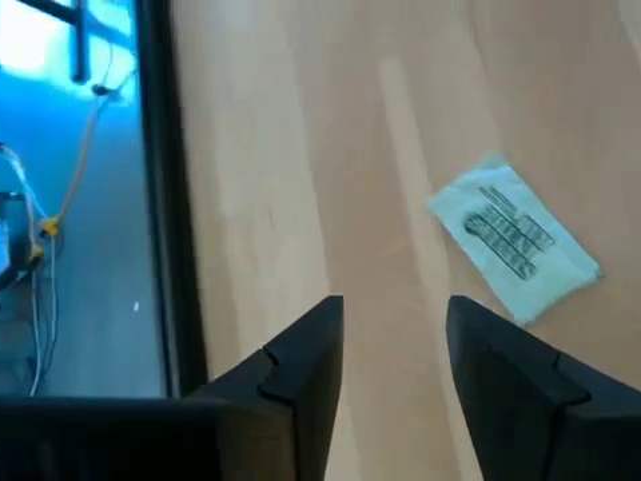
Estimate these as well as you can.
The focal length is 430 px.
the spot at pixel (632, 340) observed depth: 13cm
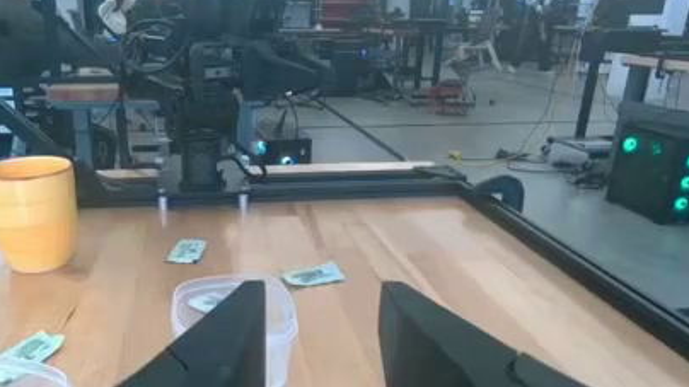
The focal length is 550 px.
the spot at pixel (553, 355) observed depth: 44cm
